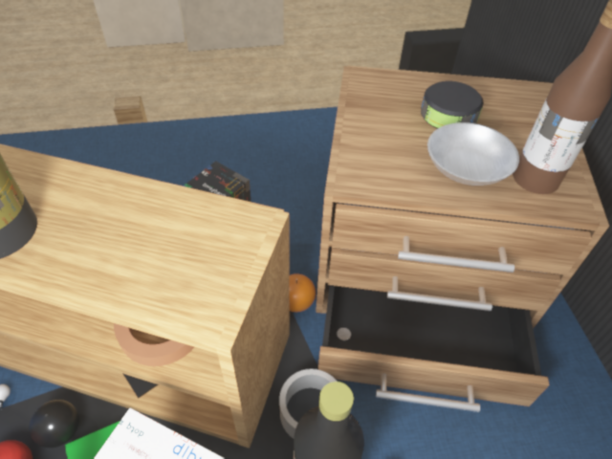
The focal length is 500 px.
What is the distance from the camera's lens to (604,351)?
801 millimetres

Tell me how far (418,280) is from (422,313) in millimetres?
136

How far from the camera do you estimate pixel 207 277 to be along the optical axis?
0.54m

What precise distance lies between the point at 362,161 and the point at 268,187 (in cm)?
40.0

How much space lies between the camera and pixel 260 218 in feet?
1.96

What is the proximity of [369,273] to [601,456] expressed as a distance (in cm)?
41.7

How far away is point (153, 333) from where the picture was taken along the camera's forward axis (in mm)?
507

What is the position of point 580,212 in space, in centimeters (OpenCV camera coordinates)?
(34.3, -2.1, 63.0)

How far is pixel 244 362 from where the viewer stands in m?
0.55

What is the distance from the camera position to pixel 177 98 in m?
2.56

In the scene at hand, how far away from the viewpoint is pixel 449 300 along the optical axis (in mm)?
704

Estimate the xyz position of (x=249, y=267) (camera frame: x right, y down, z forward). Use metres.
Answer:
(-0.063, 0.042, 0.549)

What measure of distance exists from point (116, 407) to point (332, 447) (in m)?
0.40

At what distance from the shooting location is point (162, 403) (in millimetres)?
733

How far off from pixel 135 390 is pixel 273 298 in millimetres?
284

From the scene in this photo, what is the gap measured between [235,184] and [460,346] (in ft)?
1.45

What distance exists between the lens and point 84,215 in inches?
23.32

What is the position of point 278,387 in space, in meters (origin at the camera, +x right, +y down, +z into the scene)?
(-0.042, 0.244, 0.769)
